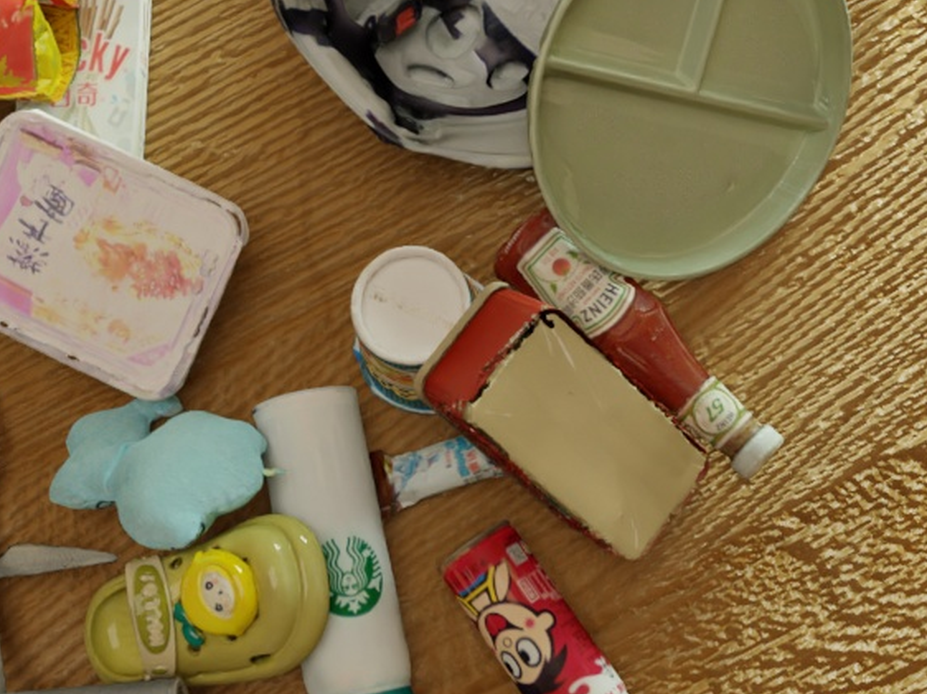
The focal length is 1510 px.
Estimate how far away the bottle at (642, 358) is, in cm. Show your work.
Opposite edges: (512, 234), (777, 451)
Real size ~ 20.9 cm
Apparent size = sqrt((777 - 512)**2 + (451 - 234)**2) = 343 px
Distance = focal length * real size / apparent size = 1510 * 20.9 / 343 = 92.0 cm
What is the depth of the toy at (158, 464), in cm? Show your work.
Opposite edges: (54, 474), (267, 473)
Real size ~ 12.8 cm
Apparent size = sqrt((267 - 54)**2 + (474 - 473)**2) = 213 px
Distance = focal length * real size / apparent size = 1510 * 12.8 / 213 = 90.7 cm
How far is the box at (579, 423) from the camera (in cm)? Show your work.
Opposite edges: (456, 326), (675, 511)
Real size ~ 16.4 cm
Apparent size = sqrt((675 - 456)**2 + (511 - 326)**2) = 287 px
Distance = focal length * real size / apparent size = 1510 * 16.4 / 287 = 86.3 cm
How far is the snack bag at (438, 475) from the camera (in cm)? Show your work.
Opposite edges: (382, 511), (503, 470)
Real size ~ 8.0 cm
Apparent size = sqrt((503 - 382)**2 + (511 - 470)**2) = 128 px
Distance = focal length * real size / apparent size = 1510 * 8.0 / 128 = 94.4 cm
